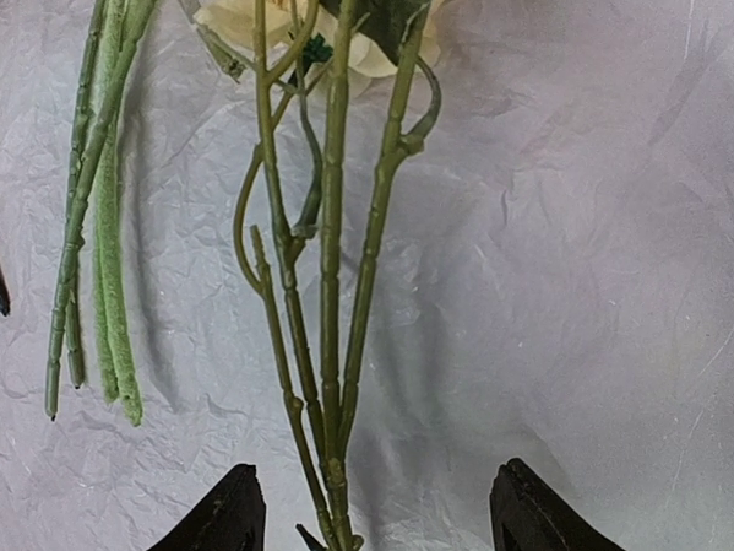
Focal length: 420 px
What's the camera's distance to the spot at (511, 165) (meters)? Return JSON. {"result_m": 0.104}
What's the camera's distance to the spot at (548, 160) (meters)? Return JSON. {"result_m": 0.103}
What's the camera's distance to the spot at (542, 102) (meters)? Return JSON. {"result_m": 0.104}
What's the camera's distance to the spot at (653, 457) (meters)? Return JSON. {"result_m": 0.102}
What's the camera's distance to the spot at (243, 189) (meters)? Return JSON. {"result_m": 0.119}
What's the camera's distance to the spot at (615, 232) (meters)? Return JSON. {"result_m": 0.102}
